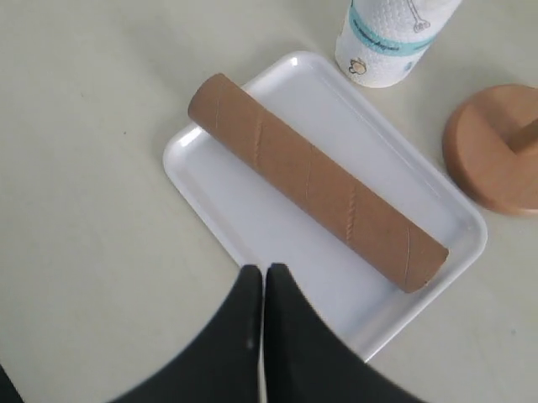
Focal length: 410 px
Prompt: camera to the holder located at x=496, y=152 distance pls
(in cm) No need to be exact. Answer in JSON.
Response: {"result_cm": 38}

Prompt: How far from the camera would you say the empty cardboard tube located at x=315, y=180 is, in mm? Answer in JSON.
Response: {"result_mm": 341}

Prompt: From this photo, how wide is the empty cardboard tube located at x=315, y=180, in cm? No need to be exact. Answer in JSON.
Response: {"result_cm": 5}

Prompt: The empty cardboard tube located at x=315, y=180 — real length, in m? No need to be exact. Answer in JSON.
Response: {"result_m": 0.24}

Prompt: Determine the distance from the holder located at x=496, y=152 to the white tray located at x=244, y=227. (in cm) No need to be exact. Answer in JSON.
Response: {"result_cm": 24}

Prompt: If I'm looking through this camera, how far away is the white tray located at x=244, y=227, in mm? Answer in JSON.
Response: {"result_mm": 379}

